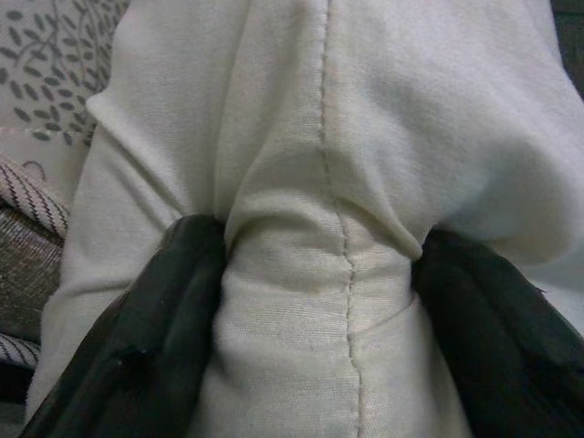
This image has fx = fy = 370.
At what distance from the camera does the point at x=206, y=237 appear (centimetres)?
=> Approximately 8.2 cm
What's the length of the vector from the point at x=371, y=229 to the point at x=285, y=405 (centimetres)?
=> Approximately 3.6 cm
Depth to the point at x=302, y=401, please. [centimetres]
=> Approximately 6.3 cm
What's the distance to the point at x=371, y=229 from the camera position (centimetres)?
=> Approximately 7.3 cm
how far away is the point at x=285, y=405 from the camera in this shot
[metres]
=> Approximately 0.063 m
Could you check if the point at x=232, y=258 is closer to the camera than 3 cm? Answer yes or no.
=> No
